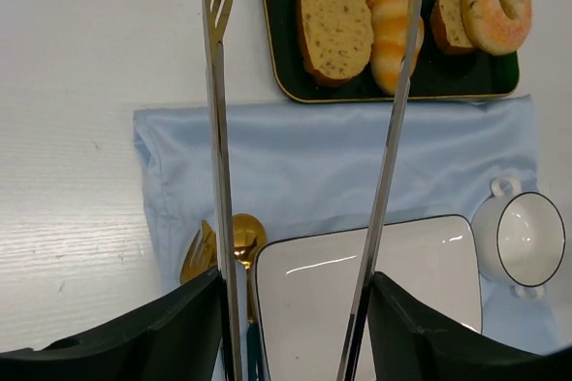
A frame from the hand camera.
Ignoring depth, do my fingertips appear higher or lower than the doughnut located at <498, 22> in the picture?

lower

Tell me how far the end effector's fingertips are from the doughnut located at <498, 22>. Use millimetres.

402 millimetres

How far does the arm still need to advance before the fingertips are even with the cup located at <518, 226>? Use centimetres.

21.9 centimetres

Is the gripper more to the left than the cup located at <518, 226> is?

yes

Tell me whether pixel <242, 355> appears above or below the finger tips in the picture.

below

